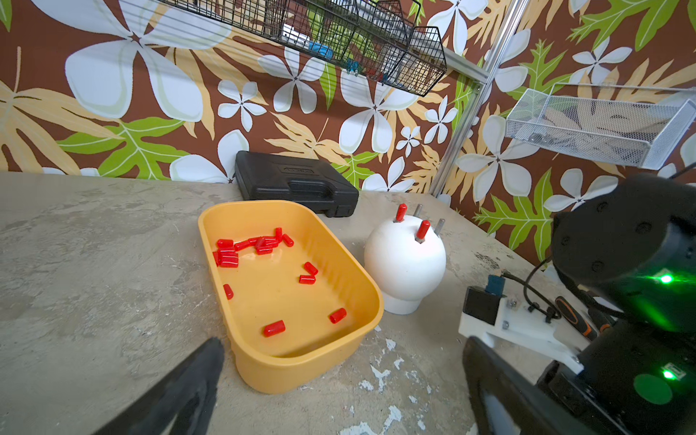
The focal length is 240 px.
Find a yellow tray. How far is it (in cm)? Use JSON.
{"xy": [284, 360], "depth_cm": 18.8}
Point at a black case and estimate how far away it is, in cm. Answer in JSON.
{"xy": [305, 182], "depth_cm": 50.3}
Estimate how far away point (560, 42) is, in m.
0.638
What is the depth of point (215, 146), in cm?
52.9
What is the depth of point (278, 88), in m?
0.533
